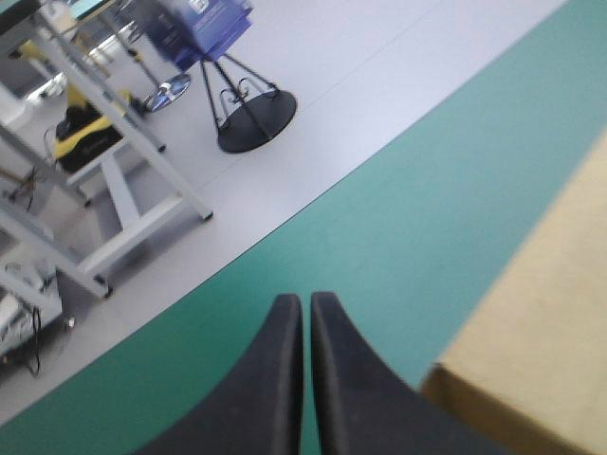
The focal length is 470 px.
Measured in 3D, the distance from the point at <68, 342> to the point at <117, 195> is one hundred six centimetres.
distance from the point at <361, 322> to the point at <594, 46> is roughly forty-three centimetres
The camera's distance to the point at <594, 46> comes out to fifty-five centimetres.
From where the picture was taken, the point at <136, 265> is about two hundred thirteen centimetres away.
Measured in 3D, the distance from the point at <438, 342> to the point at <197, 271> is one hundred sixty-three centimetres.
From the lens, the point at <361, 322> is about forty-two centimetres away.
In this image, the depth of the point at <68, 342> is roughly one hundred ninety-two centimetres.
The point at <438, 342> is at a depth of thirty-eight centimetres.
